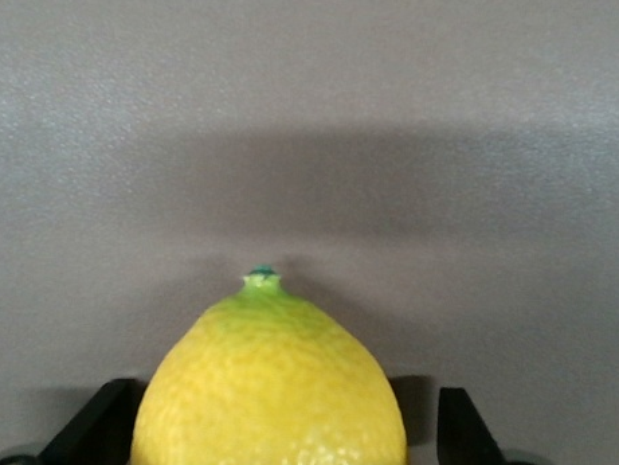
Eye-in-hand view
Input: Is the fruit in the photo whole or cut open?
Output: The visible part of the fruit is whole and uncut.
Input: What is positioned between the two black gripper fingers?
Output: A yellow lemon.
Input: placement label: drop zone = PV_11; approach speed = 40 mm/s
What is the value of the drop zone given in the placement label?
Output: PV_11
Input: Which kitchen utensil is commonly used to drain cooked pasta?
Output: A colander.
Input: What's the spacing between the jaw tips and the lemon seen at 271,410? Round it. Reply in plain English.
Output: The lemon seen at 271,410 sits 3 inches from the gripper's fingertips.
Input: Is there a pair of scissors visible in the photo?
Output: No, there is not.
